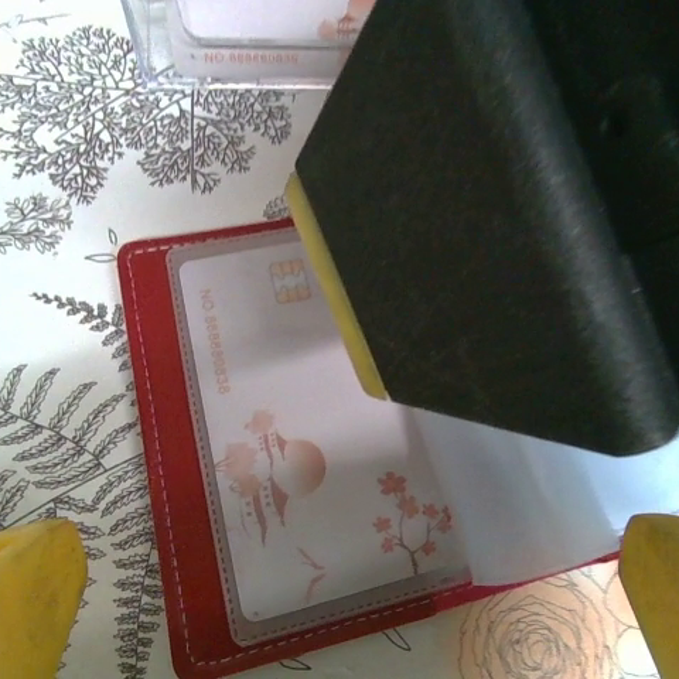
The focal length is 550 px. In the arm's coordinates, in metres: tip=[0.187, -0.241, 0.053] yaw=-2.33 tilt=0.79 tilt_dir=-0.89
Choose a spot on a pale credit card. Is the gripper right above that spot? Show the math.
Pale credit card: at (297, 467)
Where the gripper would land: (333, 537)
Error right in the picture ≈ -0.009 m
Error up in the picture ≈ 0.016 m
Picture right, in the arm's axes = (cos(yaw), sin(yaw)) = (cos(-2.33), sin(-2.33)) = (-0.688, -0.725)
Picture up, in the arm's axes = (-sin(yaw), cos(yaw)) = (0.725, -0.688)
Move = error right * picture right + error up * picture up = -0.009 * (-0.688, -0.725) + 0.016 * (0.725, -0.688) = (0.018, -0.004) m
Target = tip + move = (0.187, -0.241) + (0.018, -0.004) = (0.205, -0.245) m
Distance to move = sqrt(0.018^2 + (-0.004)^2) = 0.018 m
Lined up (within 0.02 m)? 0.018 < 0.02, so yes
